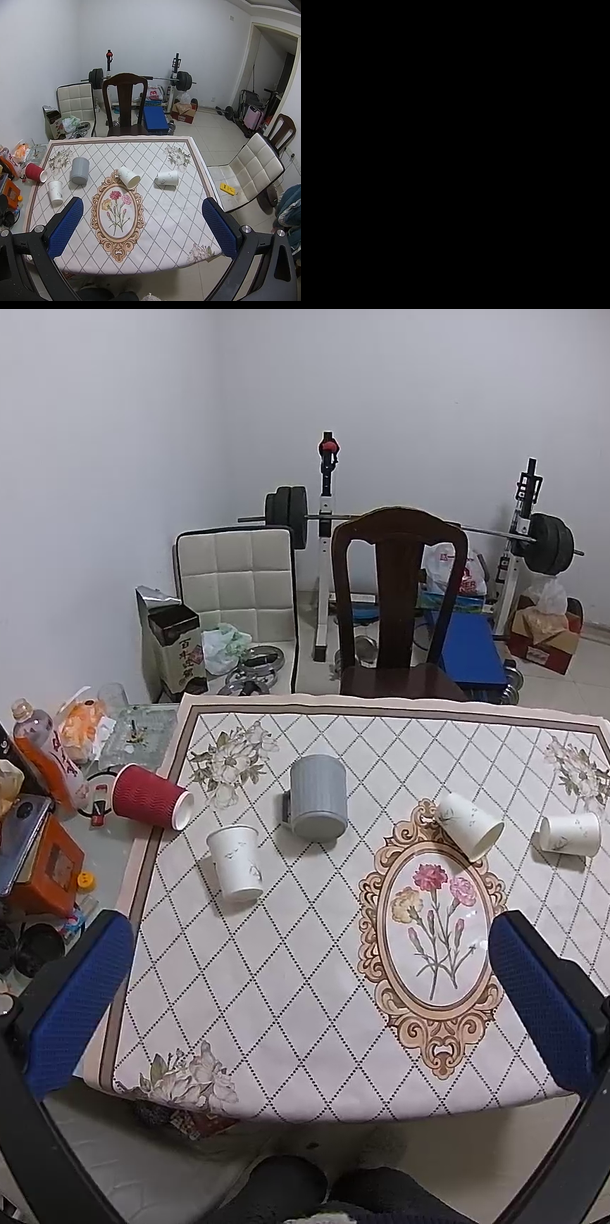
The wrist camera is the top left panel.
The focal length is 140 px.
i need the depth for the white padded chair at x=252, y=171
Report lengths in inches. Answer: That's 36.3 inches.
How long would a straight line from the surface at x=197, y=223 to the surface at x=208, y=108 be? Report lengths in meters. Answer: Somewhere around 2.857 meters.
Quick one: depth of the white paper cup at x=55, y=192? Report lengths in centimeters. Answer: 48.3 centimeters, roughly.
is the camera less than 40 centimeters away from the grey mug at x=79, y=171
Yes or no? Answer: no
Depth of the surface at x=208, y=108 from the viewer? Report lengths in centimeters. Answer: I'd say 285.7 centimeters.
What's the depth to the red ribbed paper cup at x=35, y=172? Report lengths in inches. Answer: Depth: 20.4 inches.
